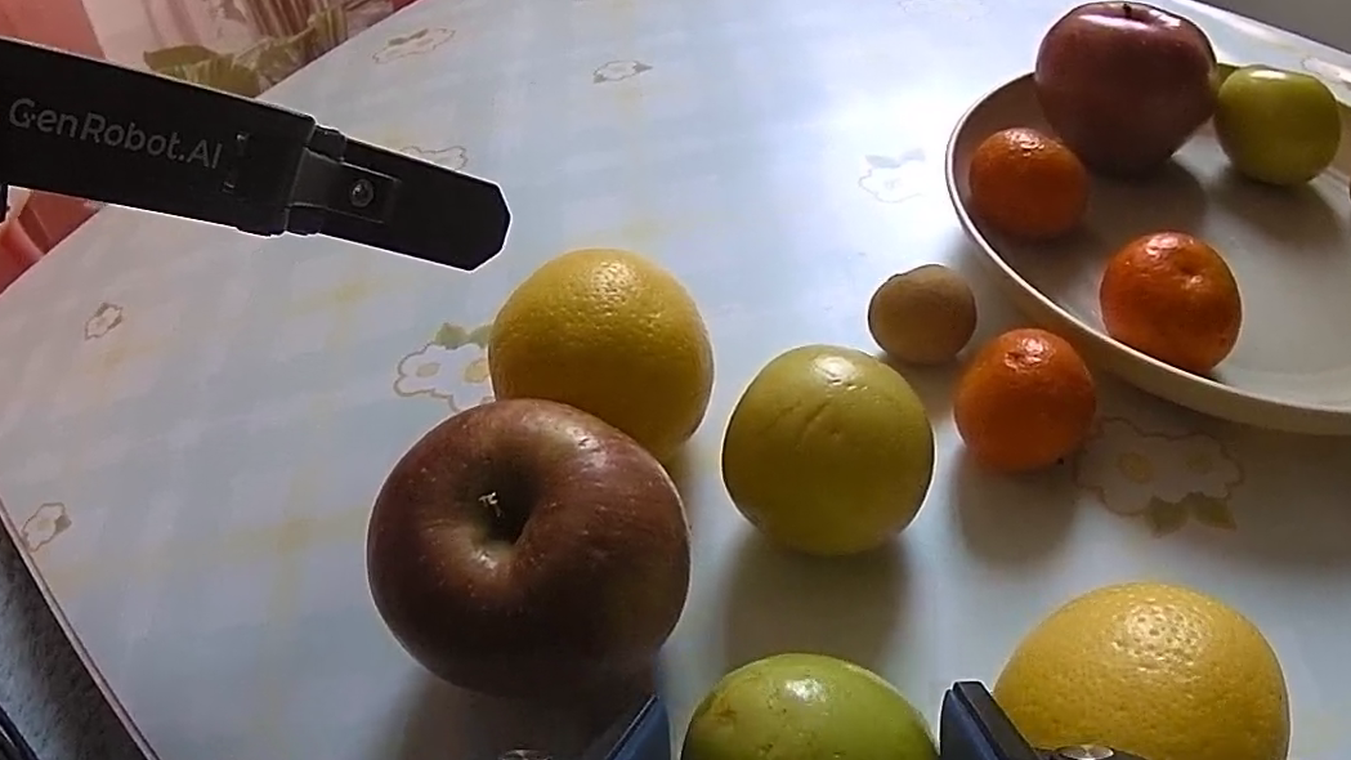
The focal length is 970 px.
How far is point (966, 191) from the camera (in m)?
0.293
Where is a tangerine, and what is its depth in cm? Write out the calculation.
Position in the image: (1024, 401)
Opposite edges: (961, 433), (1088, 370)
Apparent size = sqrt((1088 - 961)^2 + (433 - 370)^2) = 142 px
Physical size ≈ 3.5 cm
Distance = focal length * physical size / apparent size = 970 * 3.5 / 142 = 23.9 cm
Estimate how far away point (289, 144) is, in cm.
12.3
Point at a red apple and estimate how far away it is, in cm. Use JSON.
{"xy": [1124, 85], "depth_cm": 28.3}
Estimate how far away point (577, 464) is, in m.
0.178
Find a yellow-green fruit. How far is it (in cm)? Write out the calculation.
Position in the image: (828, 452)
Opposite edges: (729, 418), (930, 485)
Apparent size = sqrt((930 - 729)^2 + (485 - 418)^2) = 212 px
Physical size ≈ 4.6 cm
Distance = focal length * physical size / apparent size = 970 * 4.6 / 212 = 21.0 cm
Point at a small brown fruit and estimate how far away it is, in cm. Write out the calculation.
Position in the image: (921, 313)
Opposite edges: (868, 315), (976, 315)
Apparent size = 976 - 868 = 108 px
Physical size ≈ 3.0 cm
Distance = focal length * physical size / apparent size = 970 * 3.0 / 108 = 26.9 cm
